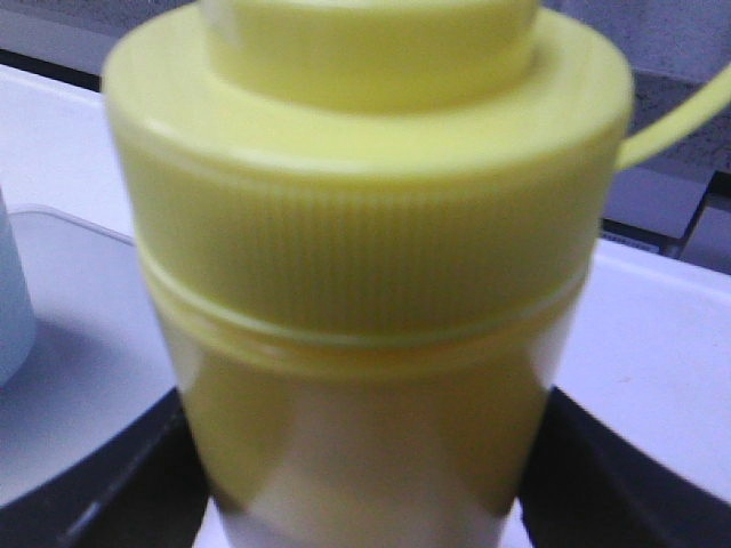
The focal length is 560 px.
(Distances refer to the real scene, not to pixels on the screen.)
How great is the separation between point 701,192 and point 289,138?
0.304 metres

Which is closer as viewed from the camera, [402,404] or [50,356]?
[402,404]

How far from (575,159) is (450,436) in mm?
37

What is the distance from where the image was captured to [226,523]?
0.065 m

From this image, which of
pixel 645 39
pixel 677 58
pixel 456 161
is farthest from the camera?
pixel 645 39

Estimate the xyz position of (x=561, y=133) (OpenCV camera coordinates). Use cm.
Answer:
(2.2, -1.4, 6.3)

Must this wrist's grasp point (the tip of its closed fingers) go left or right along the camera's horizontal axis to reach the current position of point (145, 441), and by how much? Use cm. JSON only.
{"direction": "left", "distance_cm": 3.3}

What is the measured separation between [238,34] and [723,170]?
0.278 meters

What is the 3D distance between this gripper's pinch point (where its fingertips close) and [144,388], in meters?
0.100

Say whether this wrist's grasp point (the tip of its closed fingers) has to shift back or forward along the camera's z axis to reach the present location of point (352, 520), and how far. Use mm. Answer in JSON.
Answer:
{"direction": "back", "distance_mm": 42}

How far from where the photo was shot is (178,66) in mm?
64

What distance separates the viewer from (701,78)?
0.856 feet

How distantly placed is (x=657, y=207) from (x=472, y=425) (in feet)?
0.927

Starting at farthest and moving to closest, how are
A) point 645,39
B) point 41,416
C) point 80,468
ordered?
point 645,39 → point 41,416 → point 80,468

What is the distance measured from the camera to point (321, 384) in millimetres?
61

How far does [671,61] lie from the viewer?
27.6 cm

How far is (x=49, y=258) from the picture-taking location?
0.230m

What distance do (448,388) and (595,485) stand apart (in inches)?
1.11

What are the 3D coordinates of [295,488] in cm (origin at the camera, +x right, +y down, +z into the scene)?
(-0.9, 2.9, 7.3)

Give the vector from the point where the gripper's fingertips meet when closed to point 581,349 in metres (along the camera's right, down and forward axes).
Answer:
(0.096, 0.008, 0.138)

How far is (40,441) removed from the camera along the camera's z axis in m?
0.168

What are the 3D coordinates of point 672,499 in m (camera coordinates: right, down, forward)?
(0.037, 0.029, 0.068)

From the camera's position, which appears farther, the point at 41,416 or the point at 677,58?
the point at 677,58

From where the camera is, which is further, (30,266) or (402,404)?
(30,266)

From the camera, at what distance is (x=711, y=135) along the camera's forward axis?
0.858 feet

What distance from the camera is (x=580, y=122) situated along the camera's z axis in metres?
0.065

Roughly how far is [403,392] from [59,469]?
0.141m
